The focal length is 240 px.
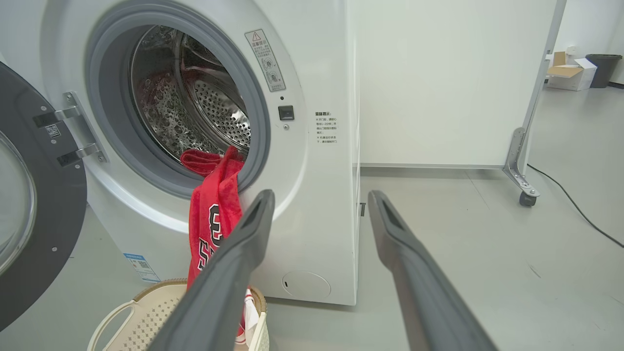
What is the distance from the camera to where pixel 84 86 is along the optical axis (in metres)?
0.36

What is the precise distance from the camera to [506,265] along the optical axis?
553 mm

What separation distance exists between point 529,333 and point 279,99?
1.964 ft

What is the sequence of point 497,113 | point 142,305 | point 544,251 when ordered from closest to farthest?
1. point 142,305
2. point 544,251
3. point 497,113

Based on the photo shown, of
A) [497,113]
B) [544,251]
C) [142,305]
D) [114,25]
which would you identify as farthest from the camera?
[497,113]

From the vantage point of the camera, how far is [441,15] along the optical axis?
2.137ft

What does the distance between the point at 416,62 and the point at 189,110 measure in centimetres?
69.0

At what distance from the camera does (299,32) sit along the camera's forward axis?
25.5 centimetres

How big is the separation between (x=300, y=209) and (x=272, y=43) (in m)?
0.23

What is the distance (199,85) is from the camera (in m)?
0.66

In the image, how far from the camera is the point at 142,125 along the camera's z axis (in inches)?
18.24

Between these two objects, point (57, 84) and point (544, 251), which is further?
point (544, 251)

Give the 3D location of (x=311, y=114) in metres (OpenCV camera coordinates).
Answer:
(0.002, -0.099, 0.295)

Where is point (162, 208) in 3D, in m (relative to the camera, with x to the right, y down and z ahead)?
(-0.285, 0.028, 0.458)

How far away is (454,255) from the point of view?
0.60 m

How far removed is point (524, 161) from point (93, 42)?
1.16 meters

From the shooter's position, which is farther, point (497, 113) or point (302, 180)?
point (497, 113)

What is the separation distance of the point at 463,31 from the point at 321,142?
677mm

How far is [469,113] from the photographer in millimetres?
762

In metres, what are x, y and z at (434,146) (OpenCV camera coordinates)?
(0.443, -0.170, 0.837)

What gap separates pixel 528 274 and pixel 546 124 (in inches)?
51.91

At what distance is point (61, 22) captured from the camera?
304mm

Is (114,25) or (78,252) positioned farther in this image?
(78,252)
